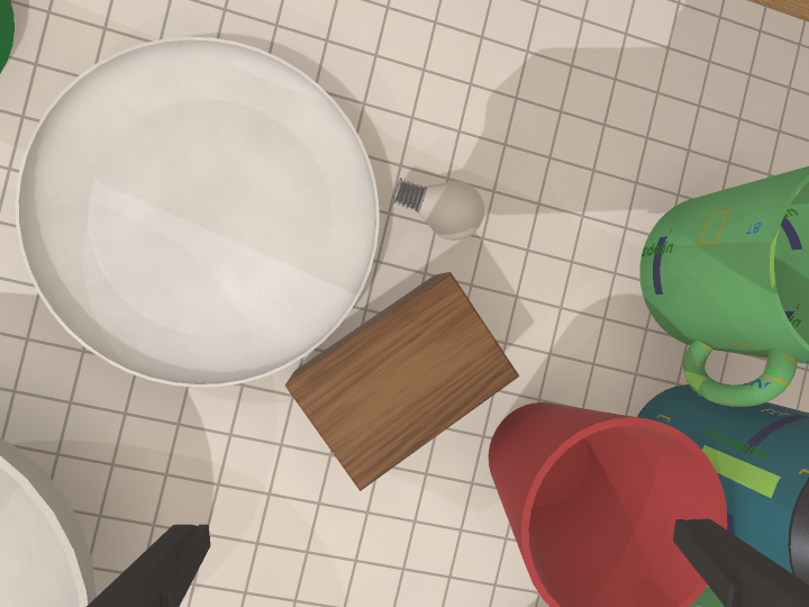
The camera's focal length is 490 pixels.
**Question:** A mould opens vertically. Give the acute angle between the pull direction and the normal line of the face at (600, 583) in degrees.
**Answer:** 81

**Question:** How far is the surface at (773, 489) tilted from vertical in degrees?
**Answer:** 0

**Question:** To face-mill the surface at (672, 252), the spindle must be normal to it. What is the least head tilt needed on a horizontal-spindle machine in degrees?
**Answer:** 0

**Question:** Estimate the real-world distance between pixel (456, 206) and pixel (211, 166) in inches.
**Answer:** 4.9

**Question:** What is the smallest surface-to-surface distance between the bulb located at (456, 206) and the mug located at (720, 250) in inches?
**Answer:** 3.9

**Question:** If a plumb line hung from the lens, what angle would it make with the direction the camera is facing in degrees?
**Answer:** 7

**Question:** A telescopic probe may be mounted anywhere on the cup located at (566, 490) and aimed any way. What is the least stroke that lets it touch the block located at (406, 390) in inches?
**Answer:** 0.9

